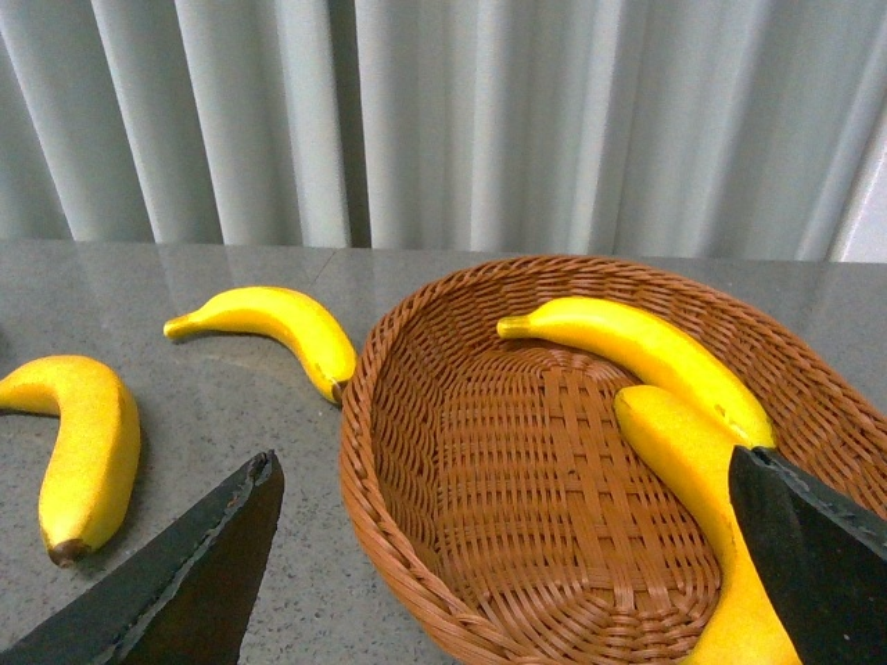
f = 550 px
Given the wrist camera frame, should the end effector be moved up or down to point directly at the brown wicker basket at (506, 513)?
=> down
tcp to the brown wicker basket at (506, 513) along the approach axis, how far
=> 12.4 cm
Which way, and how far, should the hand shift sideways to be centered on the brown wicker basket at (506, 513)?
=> 2.3 cm to the right
